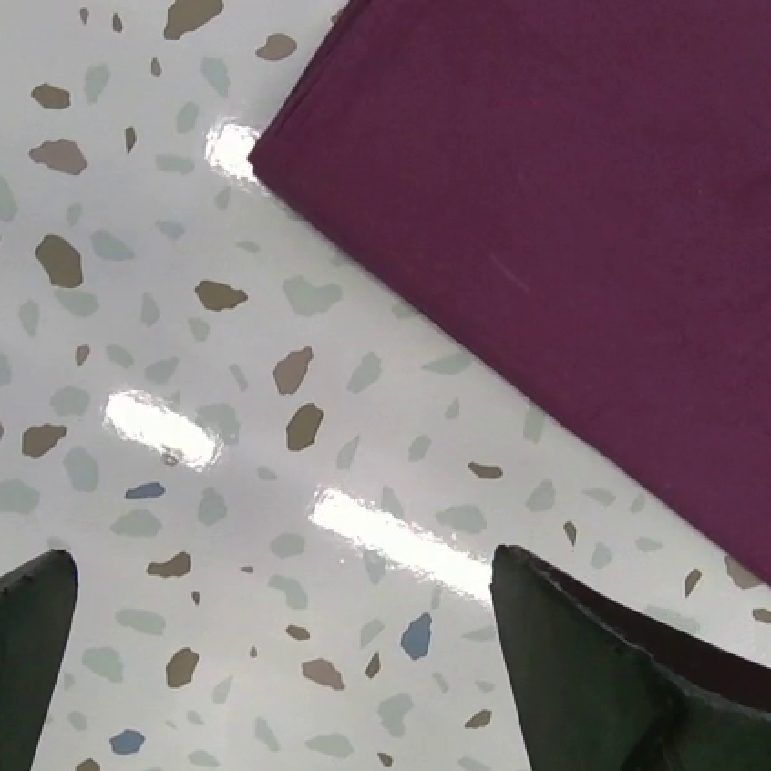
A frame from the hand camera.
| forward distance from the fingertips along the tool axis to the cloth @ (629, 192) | 16 centimeters |
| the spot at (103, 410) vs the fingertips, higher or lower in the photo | higher |
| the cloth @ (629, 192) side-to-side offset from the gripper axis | 12 centimeters right |
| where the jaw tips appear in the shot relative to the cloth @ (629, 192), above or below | below |
